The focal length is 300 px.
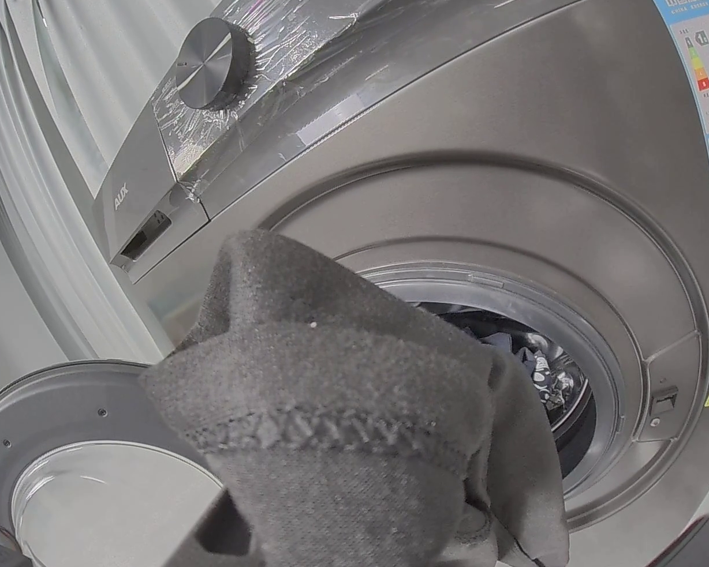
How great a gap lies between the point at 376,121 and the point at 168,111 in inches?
6.53

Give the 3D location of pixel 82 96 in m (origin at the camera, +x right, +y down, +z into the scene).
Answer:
(-1.040, -0.774, 0.752)

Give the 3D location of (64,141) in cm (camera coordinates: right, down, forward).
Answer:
(-121.3, -63.9, 82.4)

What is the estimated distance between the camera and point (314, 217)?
0.659 feet

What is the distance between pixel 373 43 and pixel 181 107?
147 millimetres

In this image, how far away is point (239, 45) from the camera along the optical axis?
5.31 inches

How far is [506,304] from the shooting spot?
0.179 meters

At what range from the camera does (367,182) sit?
6.91 inches

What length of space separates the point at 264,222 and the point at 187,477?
301mm

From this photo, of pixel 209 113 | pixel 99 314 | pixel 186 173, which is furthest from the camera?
pixel 99 314

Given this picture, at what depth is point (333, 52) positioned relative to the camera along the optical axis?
131 millimetres

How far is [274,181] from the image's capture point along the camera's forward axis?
184mm

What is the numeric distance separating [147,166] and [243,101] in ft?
0.427

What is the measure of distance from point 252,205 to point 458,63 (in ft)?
0.503

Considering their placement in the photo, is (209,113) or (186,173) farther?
(186,173)

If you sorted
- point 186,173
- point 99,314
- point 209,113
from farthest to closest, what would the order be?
point 99,314
point 186,173
point 209,113

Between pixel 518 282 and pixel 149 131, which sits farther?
pixel 149 131

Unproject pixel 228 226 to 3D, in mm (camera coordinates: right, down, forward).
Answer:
(-97, -45, 217)

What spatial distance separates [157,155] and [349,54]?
0.583 ft

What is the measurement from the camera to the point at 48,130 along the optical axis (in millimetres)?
819

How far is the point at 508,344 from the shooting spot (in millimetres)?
473

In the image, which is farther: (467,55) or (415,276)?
(415,276)

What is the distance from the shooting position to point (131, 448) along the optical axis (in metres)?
0.239
